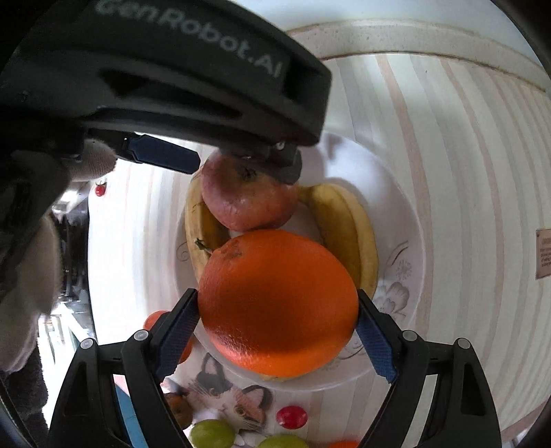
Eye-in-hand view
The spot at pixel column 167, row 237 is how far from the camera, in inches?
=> I'd say 9.5 in.
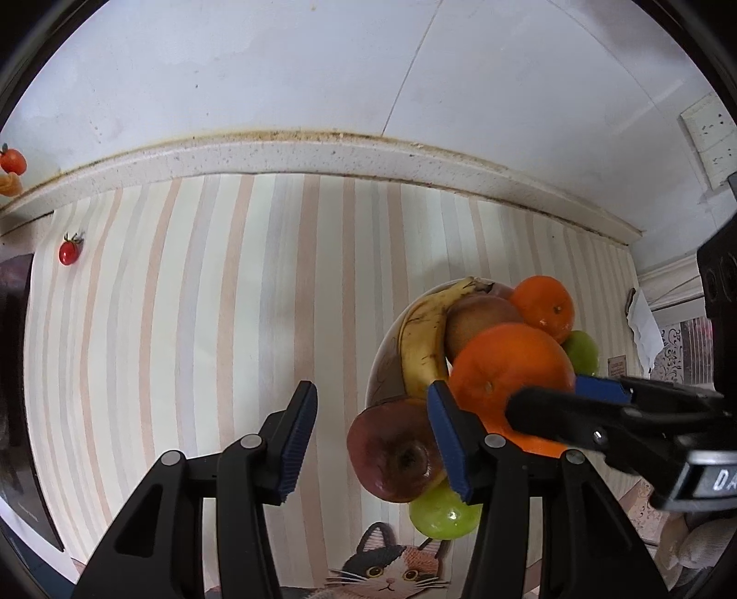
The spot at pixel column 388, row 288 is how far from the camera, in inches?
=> I'd say 9.6 in.
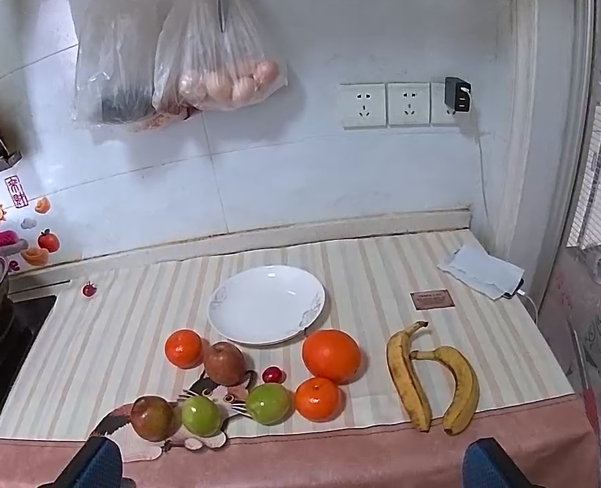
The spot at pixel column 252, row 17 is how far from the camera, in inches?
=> I'd say 25.3 in.
